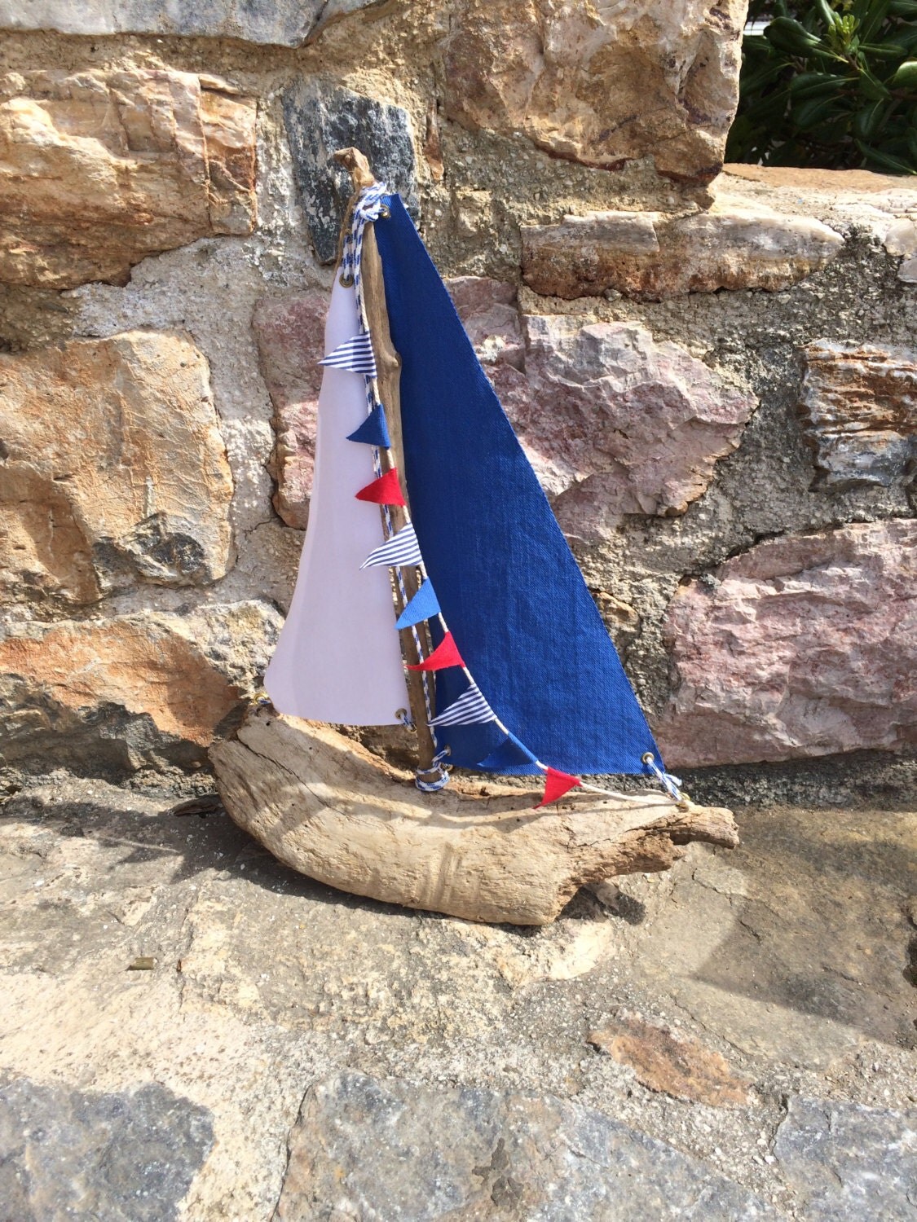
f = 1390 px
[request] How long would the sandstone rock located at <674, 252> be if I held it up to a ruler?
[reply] About 17.5 centimetres
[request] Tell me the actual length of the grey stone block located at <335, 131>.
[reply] About 9.1 centimetres
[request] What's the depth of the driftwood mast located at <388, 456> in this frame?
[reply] About 71.1 centimetres
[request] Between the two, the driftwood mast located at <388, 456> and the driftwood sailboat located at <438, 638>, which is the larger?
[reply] The driftwood sailboat
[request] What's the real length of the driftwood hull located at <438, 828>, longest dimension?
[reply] About 27.3 centimetres
